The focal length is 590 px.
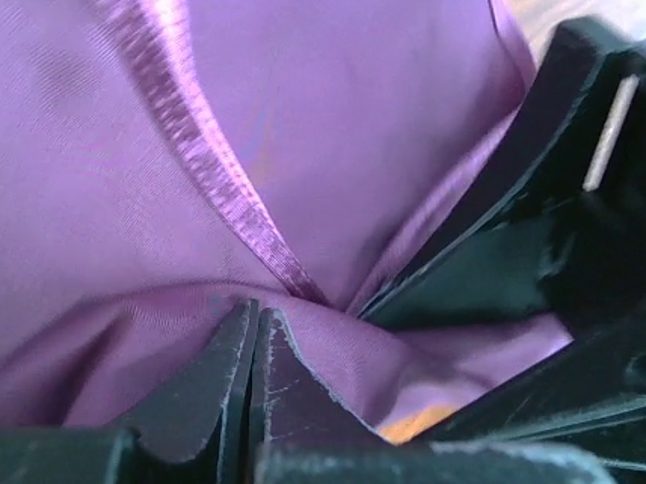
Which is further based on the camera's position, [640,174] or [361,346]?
[361,346]

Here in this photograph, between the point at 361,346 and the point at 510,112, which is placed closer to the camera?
the point at 361,346

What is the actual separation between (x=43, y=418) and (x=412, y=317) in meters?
0.111

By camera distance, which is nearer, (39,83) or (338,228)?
(39,83)

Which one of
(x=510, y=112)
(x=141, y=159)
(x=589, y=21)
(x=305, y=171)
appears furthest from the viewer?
(x=510, y=112)

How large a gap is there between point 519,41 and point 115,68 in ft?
0.670

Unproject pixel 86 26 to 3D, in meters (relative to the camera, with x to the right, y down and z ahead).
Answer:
(-0.046, -0.042, 0.112)

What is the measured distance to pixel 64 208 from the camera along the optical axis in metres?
0.115

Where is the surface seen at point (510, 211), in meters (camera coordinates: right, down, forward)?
(0.052, -0.008, 0.166)

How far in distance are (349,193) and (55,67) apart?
10.6cm

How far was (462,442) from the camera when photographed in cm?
14.3

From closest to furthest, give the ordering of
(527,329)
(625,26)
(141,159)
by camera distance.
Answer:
1. (141,159)
2. (527,329)
3. (625,26)

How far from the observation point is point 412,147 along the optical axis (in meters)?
0.220

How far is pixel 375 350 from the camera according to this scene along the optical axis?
0.587ft

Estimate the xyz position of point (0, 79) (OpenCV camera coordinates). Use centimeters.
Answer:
(-5.7, -2.9, 10.0)

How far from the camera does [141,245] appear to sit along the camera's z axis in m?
0.131

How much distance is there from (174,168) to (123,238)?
20mm

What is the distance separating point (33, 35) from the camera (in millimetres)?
103

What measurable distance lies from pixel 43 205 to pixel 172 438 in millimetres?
62

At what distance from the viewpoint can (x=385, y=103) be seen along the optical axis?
8.01 inches

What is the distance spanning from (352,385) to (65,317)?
8.4cm

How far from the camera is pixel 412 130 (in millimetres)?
218

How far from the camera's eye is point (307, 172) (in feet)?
0.577
